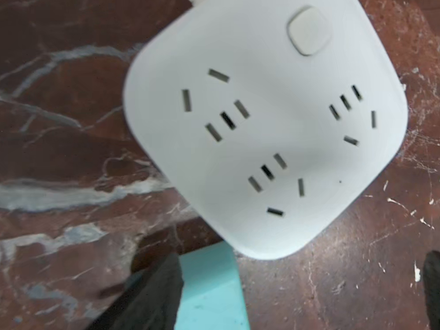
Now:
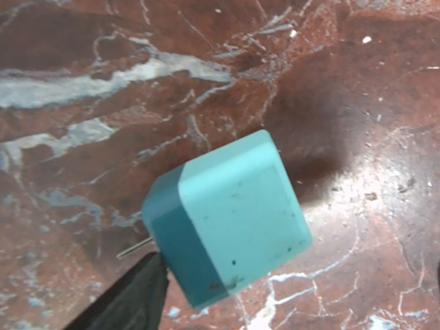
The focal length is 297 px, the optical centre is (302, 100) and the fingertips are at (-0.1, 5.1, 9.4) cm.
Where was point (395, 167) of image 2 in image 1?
[332, 272]
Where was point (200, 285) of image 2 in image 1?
out of view
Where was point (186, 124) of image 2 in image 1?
[167, 231]
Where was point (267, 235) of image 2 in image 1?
out of view
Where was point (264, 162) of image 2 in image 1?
[227, 278]
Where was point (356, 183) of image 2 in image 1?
[300, 285]
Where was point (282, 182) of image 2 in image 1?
[237, 296]
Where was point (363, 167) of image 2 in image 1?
[307, 272]
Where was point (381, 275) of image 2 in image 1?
out of view
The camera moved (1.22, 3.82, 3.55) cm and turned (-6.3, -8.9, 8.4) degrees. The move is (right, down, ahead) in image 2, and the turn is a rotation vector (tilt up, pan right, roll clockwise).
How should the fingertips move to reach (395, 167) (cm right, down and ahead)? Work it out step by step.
In image 1: (332, 272)
Lens distortion: small, but non-square pixels can throw off triangulation
Estimated depth: about 13.5 cm
Right of the camera: about 4.2 cm
Down from the camera: about 2.8 cm
Offset = (right, down, depth) - fingertips = (4.2, 2.8, 13.5) - (-0.1, 5.1, 9.4) = (4.3, -2.3, 4.1) cm
Between the fingers? no
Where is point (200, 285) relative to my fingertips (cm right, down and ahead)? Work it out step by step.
In image 1: out of view, so can't triangulate
Estimated depth: about 9.4 cm
Right of the camera: about -3.2 cm
Down from the camera: about 5.5 cm
Offset = (right, down, depth) - fingertips = (-3.2, 5.5, 9.4) - (-0.1, 5.1, 9.4) = (-3.1, 0.4, 0.0) cm
Between the fingers? maybe
